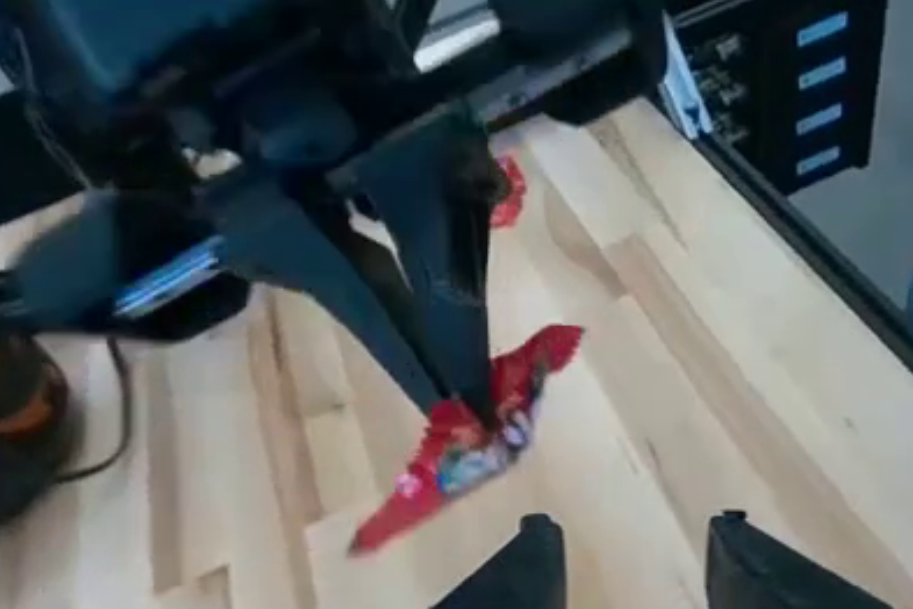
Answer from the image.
How far to the left or right of where the gripper is pointing is the red packet at pixel column 465, row 454 in millimeters? Roughly is fine.
38 left
Advance the TCP 50 mm along its approach direction: would it remain short of the red packet at pixel column 465, row 454?
yes
